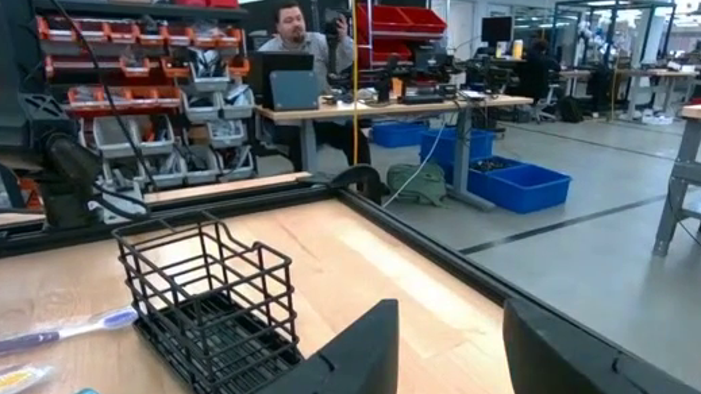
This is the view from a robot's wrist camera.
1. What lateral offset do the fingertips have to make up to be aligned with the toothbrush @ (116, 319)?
27.8 centimetres left.
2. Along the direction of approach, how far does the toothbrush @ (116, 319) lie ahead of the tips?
Around 24.7 centimetres.
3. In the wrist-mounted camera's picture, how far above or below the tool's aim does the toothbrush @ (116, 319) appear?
15.0 centimetres down.
